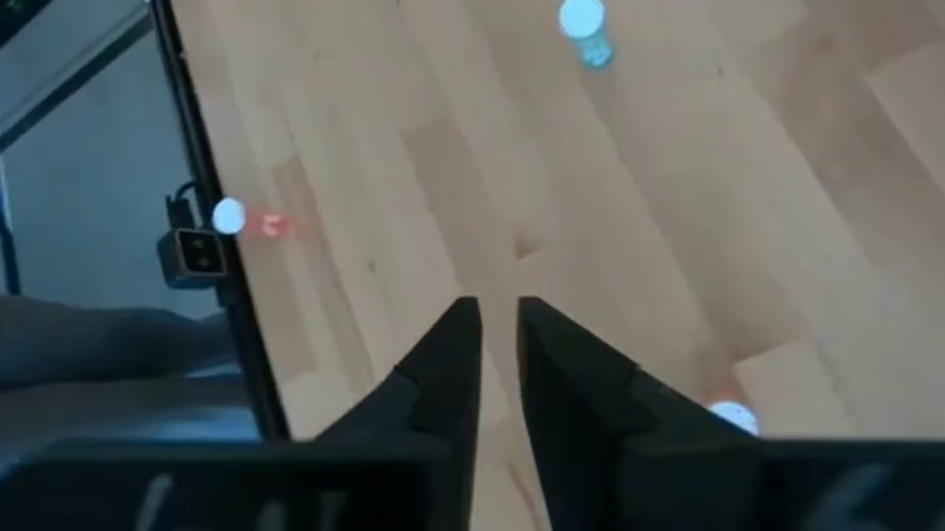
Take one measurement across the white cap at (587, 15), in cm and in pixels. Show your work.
Real size ≈ 2.7 cm
Opposite edges: (559, 15), (604, 15)
Size in the image = 604 - 559 = 45 px
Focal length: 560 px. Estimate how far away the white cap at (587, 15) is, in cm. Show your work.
Distance from the camera = focal length * real size / size in the image = 560 * 2.7 / 45 = 33.6 cm
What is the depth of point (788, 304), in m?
0.32
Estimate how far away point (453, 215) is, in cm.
42.0
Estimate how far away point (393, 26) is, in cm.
46.6
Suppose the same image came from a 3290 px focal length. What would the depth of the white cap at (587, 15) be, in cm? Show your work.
Distance from the camera = focal length * real size / size in the image = 3290 * 2.7 / 45 = 197.4 cm
